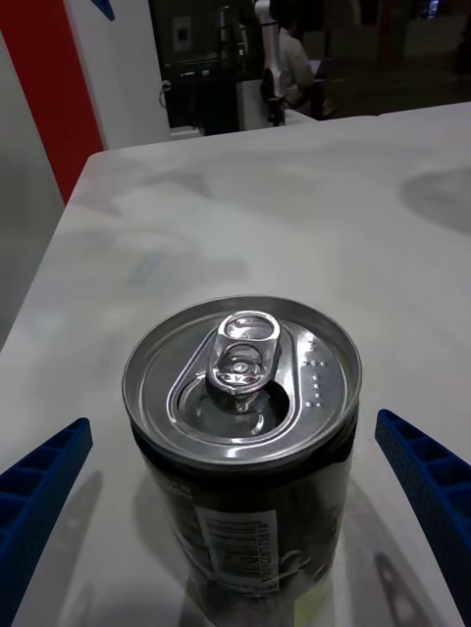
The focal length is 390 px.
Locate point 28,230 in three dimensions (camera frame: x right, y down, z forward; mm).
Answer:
(-457, -194, 864)

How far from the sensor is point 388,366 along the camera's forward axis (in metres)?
0.22

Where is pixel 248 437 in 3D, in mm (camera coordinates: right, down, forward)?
(3, 23, 72)

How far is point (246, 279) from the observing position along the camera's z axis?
309 mm

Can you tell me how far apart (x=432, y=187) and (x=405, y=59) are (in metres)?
5.14

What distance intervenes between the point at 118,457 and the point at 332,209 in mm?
341

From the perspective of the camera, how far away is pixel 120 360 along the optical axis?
0.794 feet

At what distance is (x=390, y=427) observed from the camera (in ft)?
0.42

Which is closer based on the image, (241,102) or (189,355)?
(189,355)

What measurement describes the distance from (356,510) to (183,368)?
0.11 metres

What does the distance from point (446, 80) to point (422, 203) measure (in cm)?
478.5

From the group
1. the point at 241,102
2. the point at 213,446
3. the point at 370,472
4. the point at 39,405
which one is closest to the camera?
the point at 213,446

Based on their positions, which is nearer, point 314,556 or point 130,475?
point 314,556

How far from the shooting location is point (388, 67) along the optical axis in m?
4.44

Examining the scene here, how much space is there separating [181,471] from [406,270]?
0.29 m

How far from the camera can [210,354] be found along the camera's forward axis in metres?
0.09

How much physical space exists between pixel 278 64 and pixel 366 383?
92.36 inches

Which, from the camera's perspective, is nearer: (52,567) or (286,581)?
(286,581)

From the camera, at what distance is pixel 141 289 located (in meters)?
0.31

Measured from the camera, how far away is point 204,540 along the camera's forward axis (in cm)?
8.4

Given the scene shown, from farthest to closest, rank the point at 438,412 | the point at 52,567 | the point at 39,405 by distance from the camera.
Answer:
the point at 39,405, the point at 438,412, the point at 52,567

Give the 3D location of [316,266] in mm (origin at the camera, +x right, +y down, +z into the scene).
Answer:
(71, -41, 321)

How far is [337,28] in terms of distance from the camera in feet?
14.26
